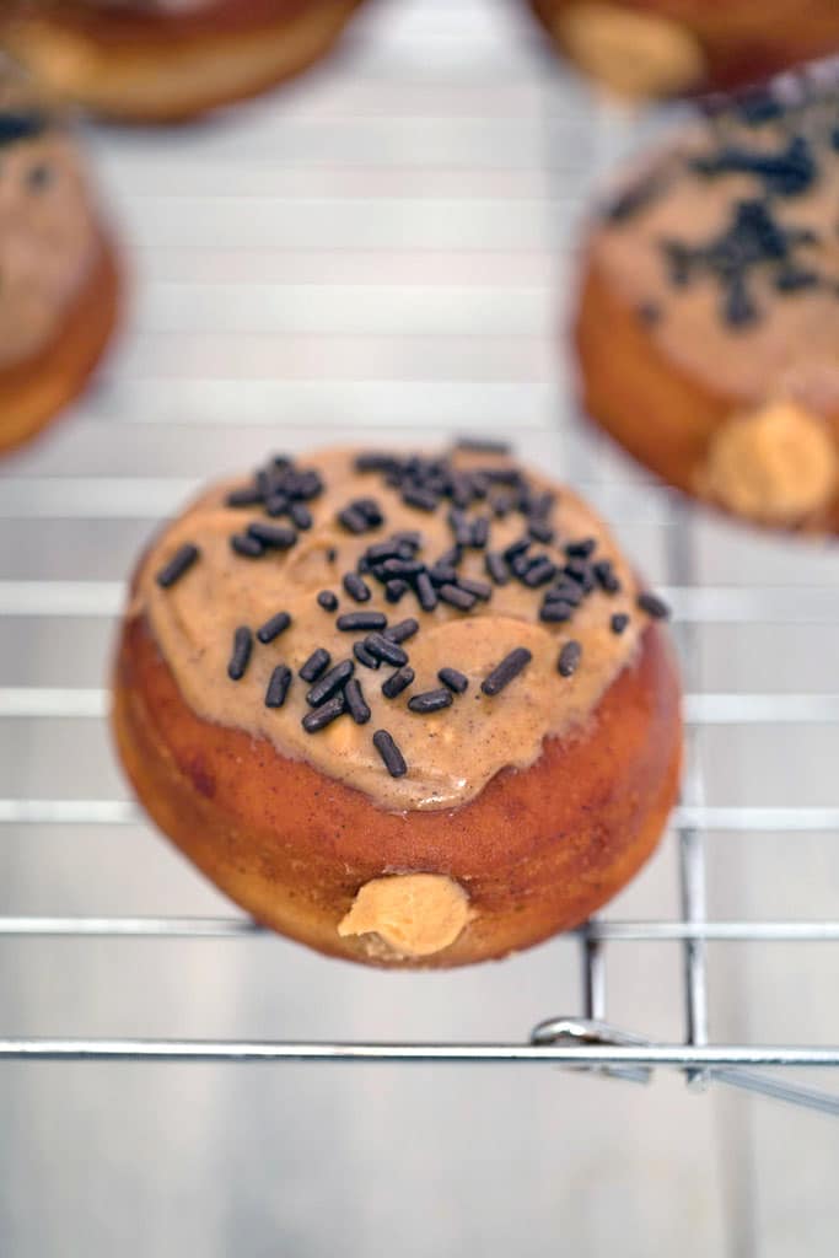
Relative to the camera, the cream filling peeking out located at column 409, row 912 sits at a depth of 31 centimetres.
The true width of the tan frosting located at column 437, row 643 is 7 centimetres.
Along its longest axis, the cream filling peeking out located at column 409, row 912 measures 2 centimetres.
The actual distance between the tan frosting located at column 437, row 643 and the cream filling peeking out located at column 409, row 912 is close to 4 centimetres.
